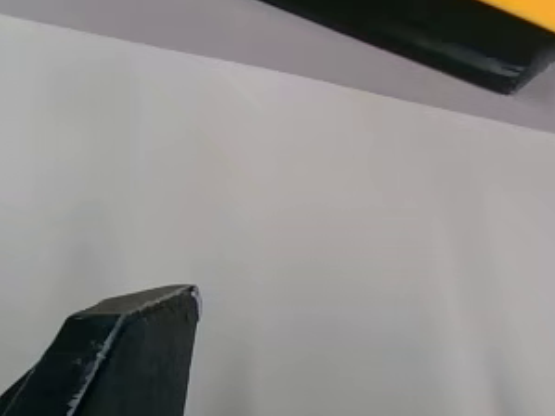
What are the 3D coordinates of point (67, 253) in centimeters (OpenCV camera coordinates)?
(-4.7, 1.1, 17.4)

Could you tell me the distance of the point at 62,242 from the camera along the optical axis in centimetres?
17.6

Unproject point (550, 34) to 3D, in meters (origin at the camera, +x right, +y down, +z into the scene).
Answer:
(0.103, -0.066, 0.273)

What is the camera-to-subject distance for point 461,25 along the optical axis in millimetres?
274

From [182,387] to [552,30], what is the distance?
229mm

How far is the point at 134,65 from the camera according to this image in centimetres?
23.5

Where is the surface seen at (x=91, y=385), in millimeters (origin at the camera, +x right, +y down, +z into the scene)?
(-17, 16, 69)

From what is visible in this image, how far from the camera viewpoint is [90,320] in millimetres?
79

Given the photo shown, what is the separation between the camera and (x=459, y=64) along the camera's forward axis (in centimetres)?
28.4

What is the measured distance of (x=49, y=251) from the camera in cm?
17.3

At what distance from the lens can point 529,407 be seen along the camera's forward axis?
0.580 feet

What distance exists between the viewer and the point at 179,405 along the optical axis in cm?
9.3

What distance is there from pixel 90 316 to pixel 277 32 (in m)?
0.206

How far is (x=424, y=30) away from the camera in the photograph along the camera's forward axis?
0.277 metres
